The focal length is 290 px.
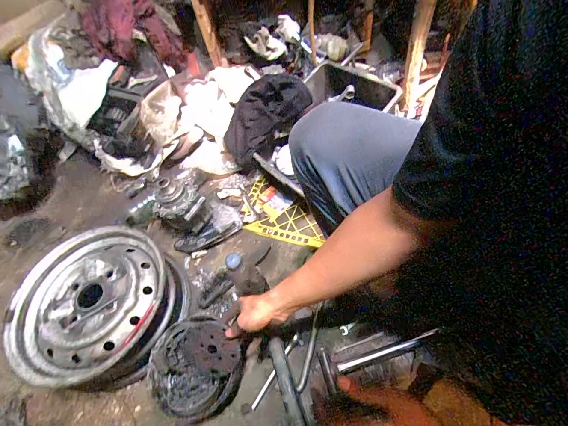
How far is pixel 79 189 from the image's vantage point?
940 mm

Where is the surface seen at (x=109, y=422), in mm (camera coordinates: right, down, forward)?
(-376, 453, 627)

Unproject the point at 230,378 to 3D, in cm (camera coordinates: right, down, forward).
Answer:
(-10.5, 32.6, 57.4)

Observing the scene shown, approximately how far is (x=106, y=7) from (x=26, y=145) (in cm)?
48.2

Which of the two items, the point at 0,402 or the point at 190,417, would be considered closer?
the point at 190,417

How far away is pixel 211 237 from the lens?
0.839m

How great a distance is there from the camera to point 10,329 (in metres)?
0.618

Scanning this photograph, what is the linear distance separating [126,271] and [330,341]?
0.497 metres

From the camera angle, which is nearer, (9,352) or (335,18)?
(9,352)

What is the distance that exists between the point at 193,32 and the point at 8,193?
0.746 m

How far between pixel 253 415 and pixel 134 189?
73.6 cm

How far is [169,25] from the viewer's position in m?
0.838

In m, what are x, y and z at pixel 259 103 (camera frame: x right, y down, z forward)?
(-0.072, -0.327, 0.871)

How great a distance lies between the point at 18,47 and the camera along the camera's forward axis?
0.940 meters

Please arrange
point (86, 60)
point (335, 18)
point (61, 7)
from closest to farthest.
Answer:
point (61, 7), point (86, 60), point (335, 18)

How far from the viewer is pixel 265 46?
1.020 metres

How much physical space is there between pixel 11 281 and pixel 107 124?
1.658 ft

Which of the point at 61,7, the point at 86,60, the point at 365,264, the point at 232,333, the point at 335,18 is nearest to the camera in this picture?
the point at 365,264

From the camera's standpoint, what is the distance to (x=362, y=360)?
625mm

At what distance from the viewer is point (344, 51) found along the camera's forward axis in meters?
1.096

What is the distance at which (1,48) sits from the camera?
95.5cm

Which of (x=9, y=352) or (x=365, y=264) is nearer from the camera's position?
(x=365, y=264)

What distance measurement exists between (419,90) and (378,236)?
0.809 metres
